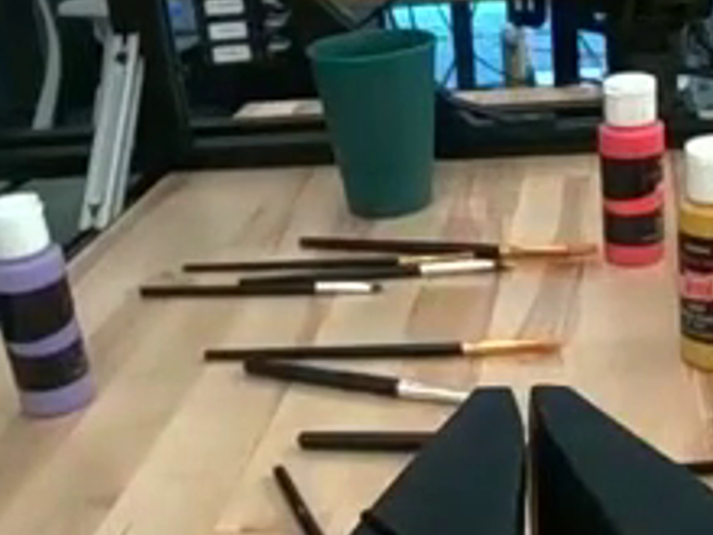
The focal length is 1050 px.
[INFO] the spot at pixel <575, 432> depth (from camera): 91 millimetres
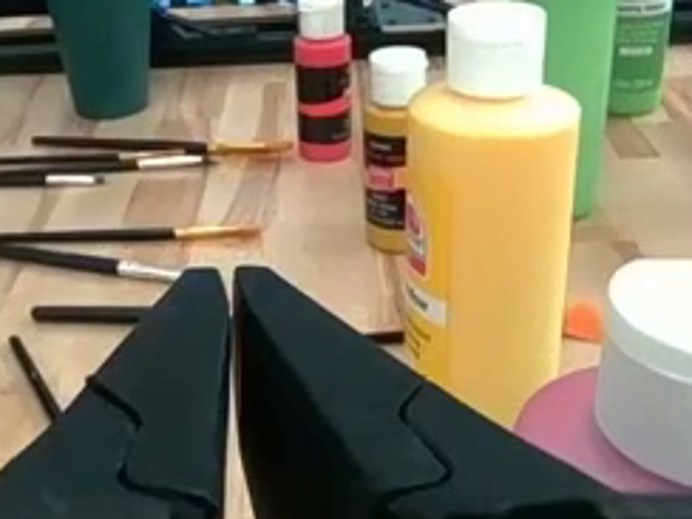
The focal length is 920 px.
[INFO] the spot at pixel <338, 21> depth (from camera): 543 millimetres
